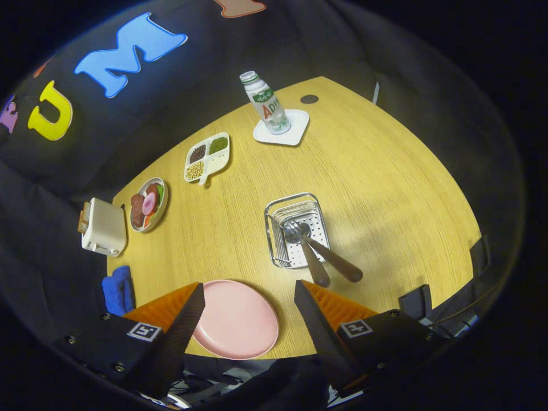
**Next, the distance between the surface at (166, 330) and the pink plate seen at (236, 319).**
That's roughly 25.6cm.

**Find the depth of the white coaster.**
It's roughly 43.8cm from the lens.

**The blue cloth seen at (117, 290) and the surface at (327, 153): distance?**
Best guess: 68.1cm.

